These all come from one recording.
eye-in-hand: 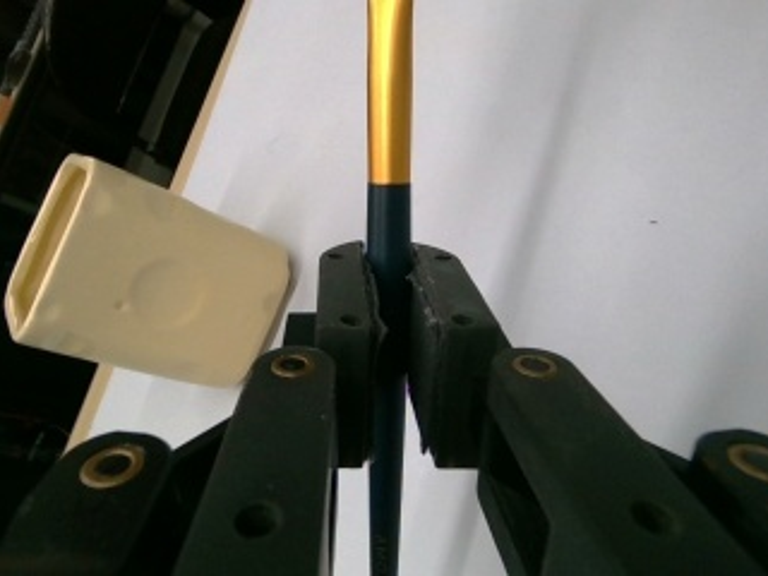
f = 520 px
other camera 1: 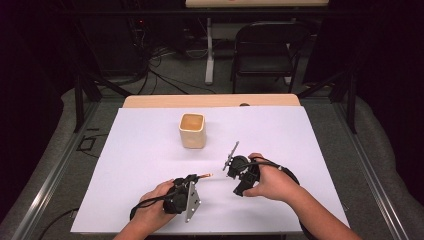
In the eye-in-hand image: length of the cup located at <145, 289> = 13.2 cm
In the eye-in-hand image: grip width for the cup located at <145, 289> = 8.0 cm
